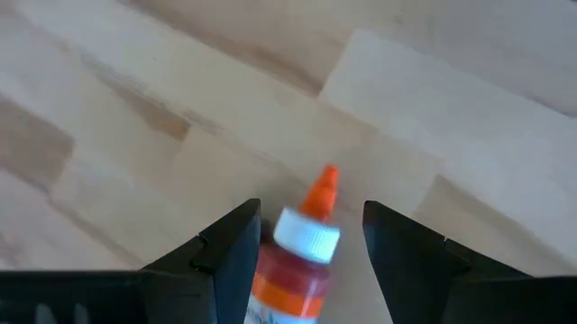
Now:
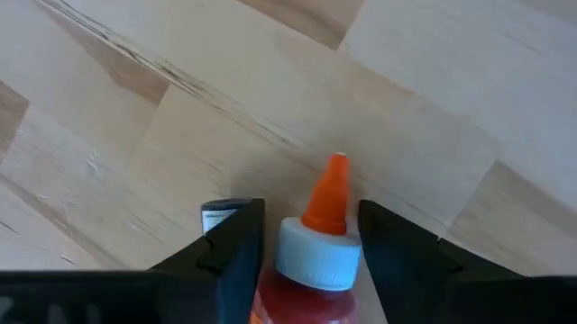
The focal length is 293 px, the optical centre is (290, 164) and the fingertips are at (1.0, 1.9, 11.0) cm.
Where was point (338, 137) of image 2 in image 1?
[321, 161]
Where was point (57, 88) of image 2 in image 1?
[99, 130]
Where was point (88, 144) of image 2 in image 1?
[125, 173]
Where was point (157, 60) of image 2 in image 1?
[180, 108]
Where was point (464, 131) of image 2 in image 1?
[413, 154]
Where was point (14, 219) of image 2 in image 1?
[63, 236]
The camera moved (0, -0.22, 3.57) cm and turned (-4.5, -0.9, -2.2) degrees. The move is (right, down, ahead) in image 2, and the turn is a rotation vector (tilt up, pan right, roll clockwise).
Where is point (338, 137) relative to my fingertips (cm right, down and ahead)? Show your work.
Same point in image 1: (321, 161)
Lens distortion: small
Without the rotation = (321, 161) rotated by (4.5, 0.9, 2.2) degrees = (326, 139)
Disparity in x = 326 - 338 = -12 px
Pixels from centre = 326 - 290 = 36 px
Depth = (focal length * move right - pixels from centre * move ahead) / disparity = (293 * 0 - 36 * 3.57) / (-12) = (0 - 128.52) / (-12) = -128.52 / (-12) = 10.7 cm
Right of the camera = (x - centre x) * depth / focal length = (338 - 290) * 10.7 / 293 = 1.8 cm
Down from the camera = (y - centre y) * depth / focal length = (137 - 164) * 10.7 / 293 = -1.0 cm
From the fingertips = (right, down, depth) - fingertips = (1.8, -1.0, 10.7) - (1.0, 1.9, 11.0) = (0.8, -2.9, -0.3) cm
If I closed now, would that point be between the fingertips? no
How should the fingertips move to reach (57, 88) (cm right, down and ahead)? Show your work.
Same point in image 1: (99, 130)
Lens distortion: small
Without the rotation = (99, 130) rotated by (4.5, 0.9, 2.2) degrees = (105, 100)
Disparity in x = 105 - 57 = 48 px
Pixels from centre = 105 - 290 = -185 px
Depth = (focal length * move right - pixels from centre * move ahead) / disparity = (293 * 0 - (-185) * 3.57) / 48 = (0 - (-660.45)) / 48 = 660.45 / 48 = 13.8 cm
Right of the camera ≈ -11.2 cm
Down from the camera ≈ -3.6 cm
From the fingertips = (right, down, depth) - fingertips = (-11.2, -3.6, 13.8) - (1.0, 1.9, 11.0) = (-12.2, -5.5, 2.8) cm
If I closed now, would that point be between the fingertips? no
